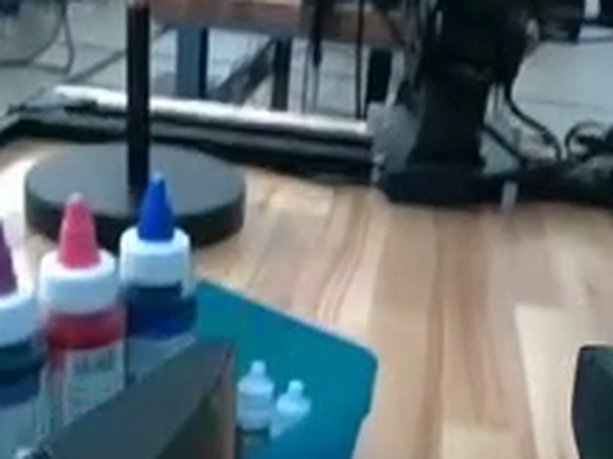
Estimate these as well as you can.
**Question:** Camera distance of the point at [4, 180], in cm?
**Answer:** Looks like 68.2 centimeters.

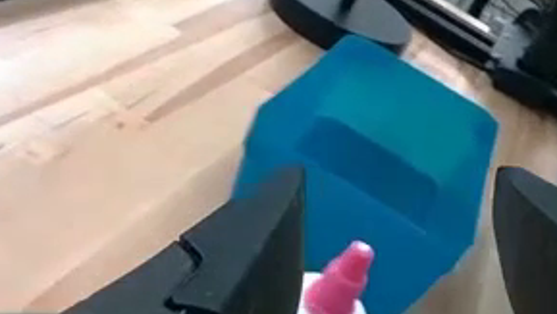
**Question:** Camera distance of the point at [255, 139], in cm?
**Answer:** Looks like 30.8 centimeters.

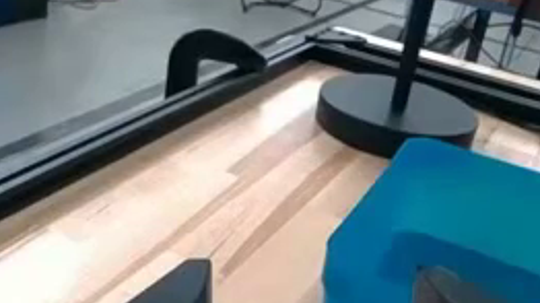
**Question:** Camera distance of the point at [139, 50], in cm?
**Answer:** Looks like 352.3 centimeters.

